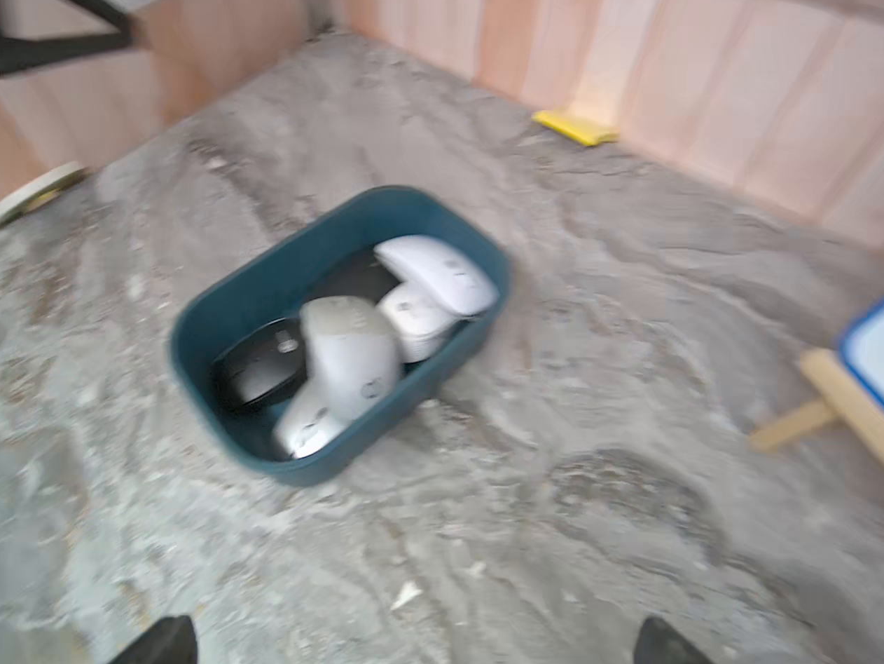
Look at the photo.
**From end to end, how long is the white mouse @ [420, 261] in cm?**
10.4 cm.

**Looking at this photo, what's the depth of the storage box @ [261, 296] in cm?**
39.6 cm.

**What's the depth to the white mouse @ [420, 261] in cm?**
39.0 cm.

